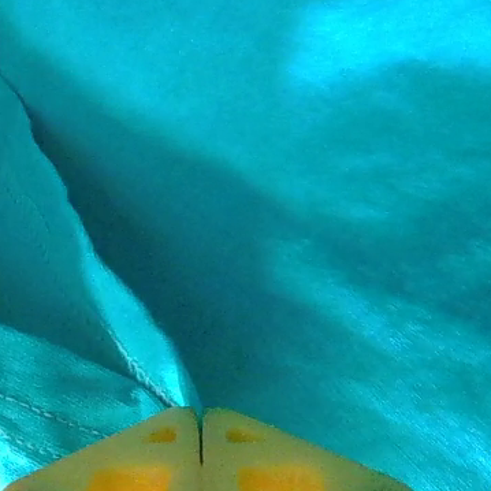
You're trying to reach the teal cloth located at (285,163). Move left or right?
right

remaining fingertip advance to the teal cloth located at (285,163) in inches?
2 in

